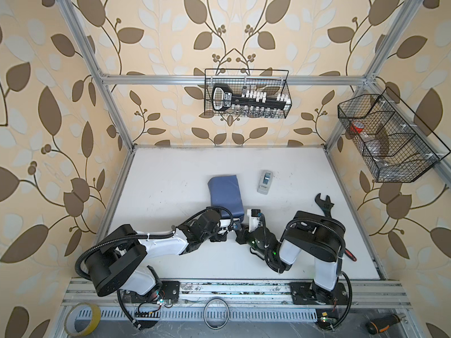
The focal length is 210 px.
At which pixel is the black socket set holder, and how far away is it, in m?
(223, 99), 0.858 m
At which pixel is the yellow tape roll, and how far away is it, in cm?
(96, 319), 71.4 cm
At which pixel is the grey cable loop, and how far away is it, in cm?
(227, 320), 70.2 cm
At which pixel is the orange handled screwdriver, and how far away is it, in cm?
(376, 326), 66.5 cm
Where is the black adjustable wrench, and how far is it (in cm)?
(325, 206), 96.7 cm
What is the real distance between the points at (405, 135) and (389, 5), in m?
0.466
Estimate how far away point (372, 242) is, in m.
0.920
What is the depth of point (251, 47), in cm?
83.9
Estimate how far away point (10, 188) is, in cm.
55.9
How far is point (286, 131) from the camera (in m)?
1.183
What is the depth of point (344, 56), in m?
0.862
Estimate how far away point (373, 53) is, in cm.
85.4
